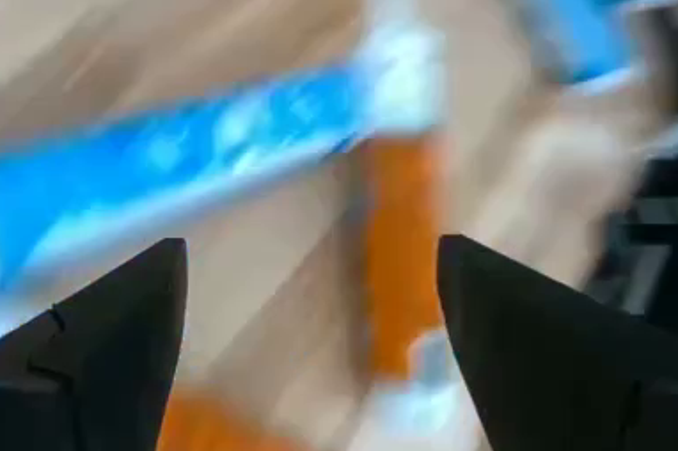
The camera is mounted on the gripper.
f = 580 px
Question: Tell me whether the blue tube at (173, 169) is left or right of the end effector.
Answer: left

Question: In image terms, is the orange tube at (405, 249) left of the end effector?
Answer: no

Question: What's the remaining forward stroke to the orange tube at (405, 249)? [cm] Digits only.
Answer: 19.0

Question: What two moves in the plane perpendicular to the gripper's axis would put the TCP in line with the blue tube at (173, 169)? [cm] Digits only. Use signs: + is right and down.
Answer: [-4.8, 2.6]

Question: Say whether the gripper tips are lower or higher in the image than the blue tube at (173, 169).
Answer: lower

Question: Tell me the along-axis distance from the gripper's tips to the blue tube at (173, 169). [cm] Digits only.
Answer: 12.3

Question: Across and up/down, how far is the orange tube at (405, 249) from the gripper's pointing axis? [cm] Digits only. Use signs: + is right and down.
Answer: [6.8, 9.9]

